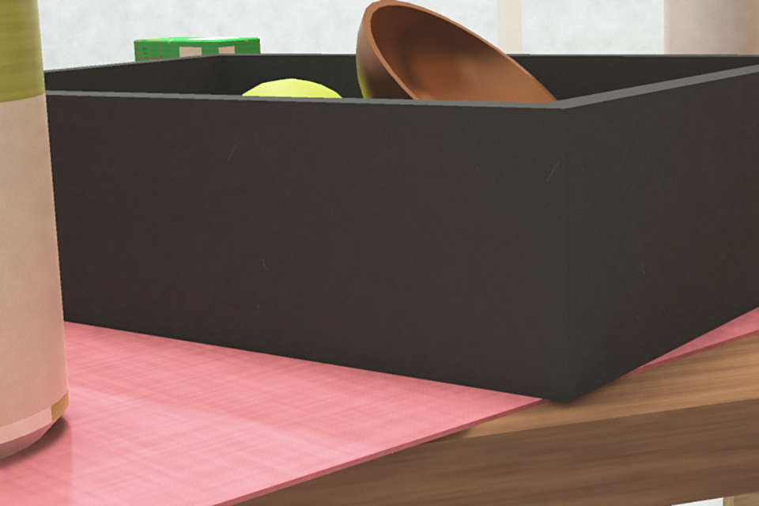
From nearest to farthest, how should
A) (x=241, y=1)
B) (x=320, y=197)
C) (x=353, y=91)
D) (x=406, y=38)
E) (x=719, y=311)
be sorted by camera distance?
(x=320, y=197), (x=719, y=311), (x=406, y=38), (x=353, y=91), (x=241, y=1)

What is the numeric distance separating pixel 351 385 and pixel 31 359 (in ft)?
0.301

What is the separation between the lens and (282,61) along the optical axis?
2.158 feet

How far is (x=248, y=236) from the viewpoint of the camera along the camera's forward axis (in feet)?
1.418

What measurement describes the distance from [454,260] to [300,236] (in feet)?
0.172

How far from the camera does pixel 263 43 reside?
412.3 centimetres

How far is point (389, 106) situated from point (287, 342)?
0.264 ft

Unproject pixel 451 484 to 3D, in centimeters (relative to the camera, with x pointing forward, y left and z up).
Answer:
(36.2, -1.8, -5.7)

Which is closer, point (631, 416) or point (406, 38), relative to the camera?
point (631, 416)

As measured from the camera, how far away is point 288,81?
57.9 centimetres

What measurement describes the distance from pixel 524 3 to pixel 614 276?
11.887 ft

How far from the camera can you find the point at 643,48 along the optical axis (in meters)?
3.886

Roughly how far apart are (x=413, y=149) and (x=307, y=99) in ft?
0.142

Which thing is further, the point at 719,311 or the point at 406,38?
the point at 406,38

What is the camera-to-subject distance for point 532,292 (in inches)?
14.82

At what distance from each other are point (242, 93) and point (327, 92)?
4.30 inches

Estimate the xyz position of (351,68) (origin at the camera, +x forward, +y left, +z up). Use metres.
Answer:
(0.635, 0.012, 0.080)

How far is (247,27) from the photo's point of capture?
4.126 metres

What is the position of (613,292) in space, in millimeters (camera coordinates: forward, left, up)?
(391, -62, -11)

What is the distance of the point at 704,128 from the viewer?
427 mm

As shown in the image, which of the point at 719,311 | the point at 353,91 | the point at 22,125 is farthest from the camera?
the point at 353,91

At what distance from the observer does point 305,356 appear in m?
0.427

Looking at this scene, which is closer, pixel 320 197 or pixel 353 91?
pixel 320 197
